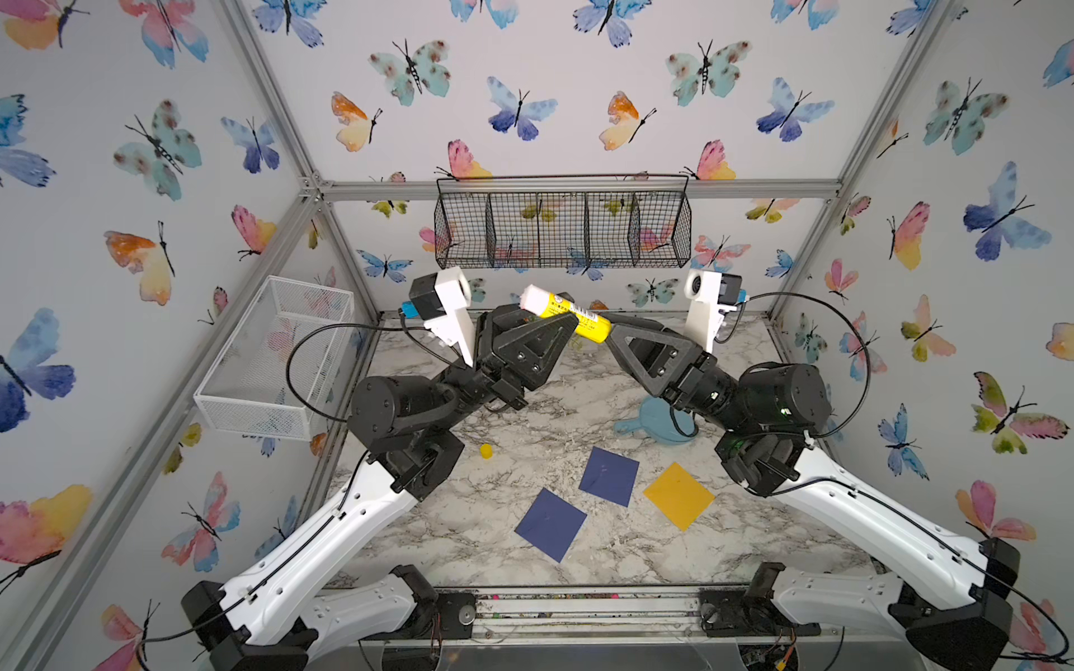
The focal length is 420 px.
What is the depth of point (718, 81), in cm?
81.2
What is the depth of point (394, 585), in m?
0.64
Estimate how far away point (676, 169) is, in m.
0.95
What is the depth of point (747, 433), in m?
0.48
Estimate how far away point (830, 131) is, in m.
0.87
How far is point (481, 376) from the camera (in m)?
0.38
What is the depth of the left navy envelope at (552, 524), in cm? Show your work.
Endpoints: (536, 546), (567, 501)
Physical size ≈ 10.8 cm
Size in pixels = √((567 − 536)² + (546 − 501)²) = 55 px
Distance from the camera = focal length × physical size / size in pixels = 420 × 10.8 / 55 = 82.5 cm
